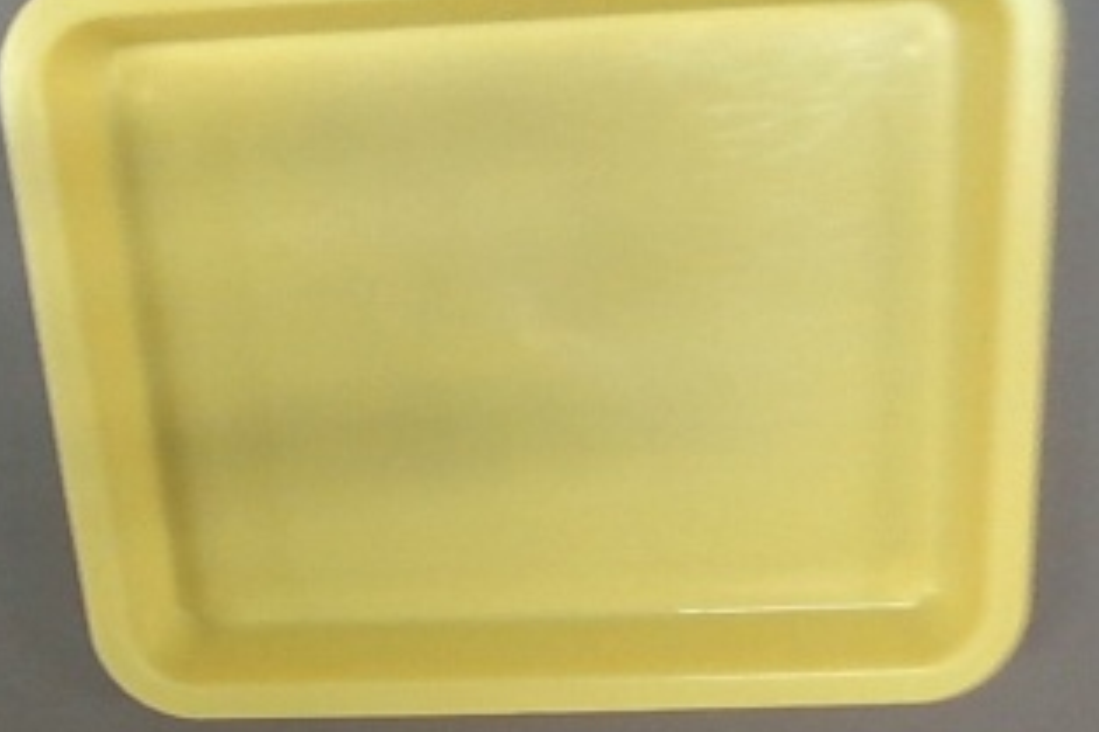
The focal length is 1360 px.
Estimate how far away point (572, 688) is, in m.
0.489
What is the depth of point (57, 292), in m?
0.454
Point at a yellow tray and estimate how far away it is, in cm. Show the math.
Position in the image: (537, 320)
Endpoints: (47, 358), (1043, 303)
Size in the image = sqrt((1043 - 47)^2 + (358 - 303)^2) = 998 px
Physical size: about 33.2 cm
Depth = focal length * physical size / size in the image = 1360 * 33.2 / 998 = 45.2 cm
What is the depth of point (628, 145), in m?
0.455
